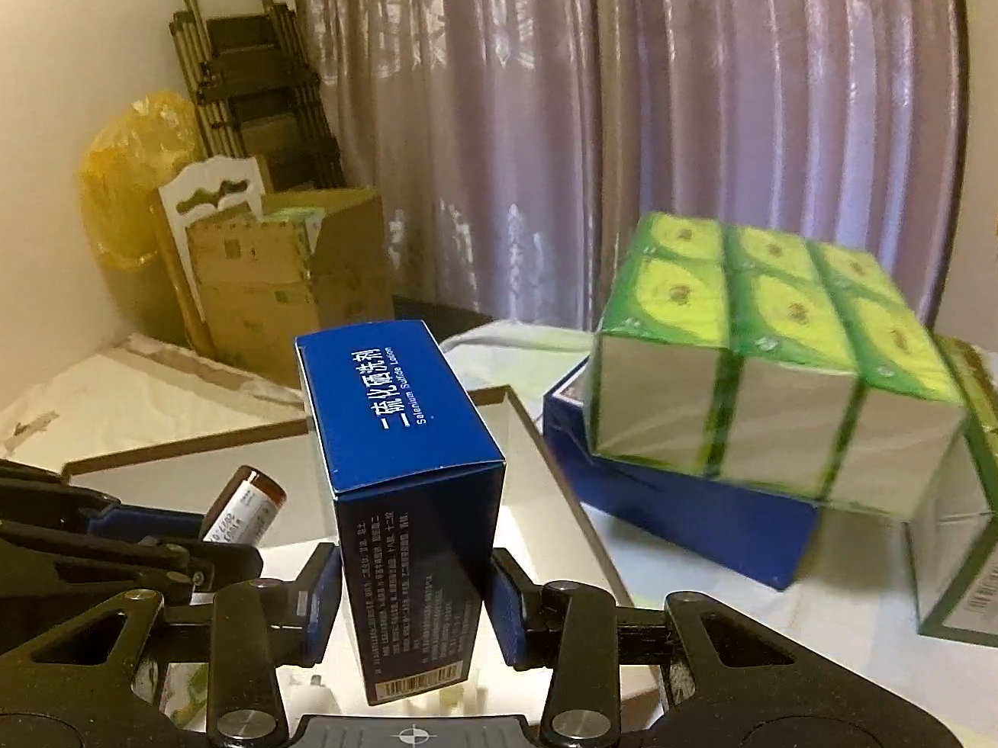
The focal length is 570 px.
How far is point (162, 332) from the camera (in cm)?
159.6
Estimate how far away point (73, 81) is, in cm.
113.4
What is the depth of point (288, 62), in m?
1.602
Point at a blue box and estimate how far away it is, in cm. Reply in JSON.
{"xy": [412, 458], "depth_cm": 10.4}
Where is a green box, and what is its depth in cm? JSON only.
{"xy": [797, 386], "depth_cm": 27.1}
